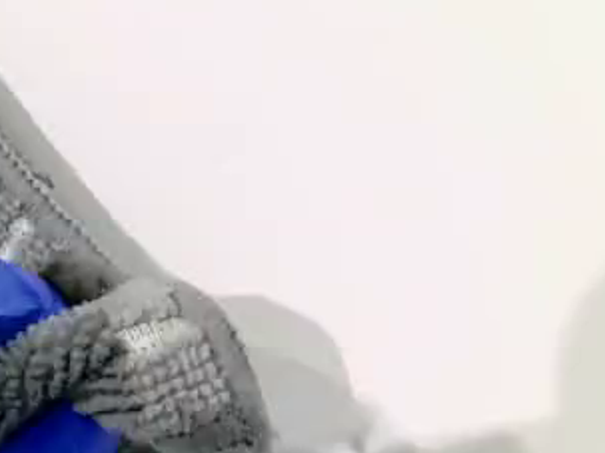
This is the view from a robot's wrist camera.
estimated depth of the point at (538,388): 5.8 inches.
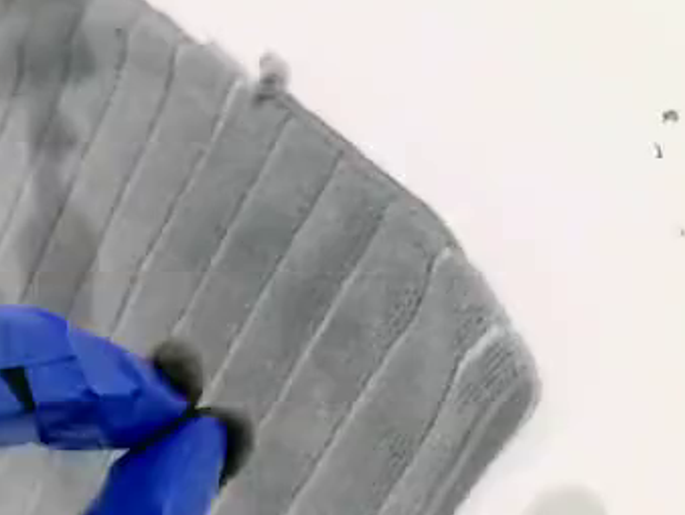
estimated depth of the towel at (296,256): 11.6 inches.
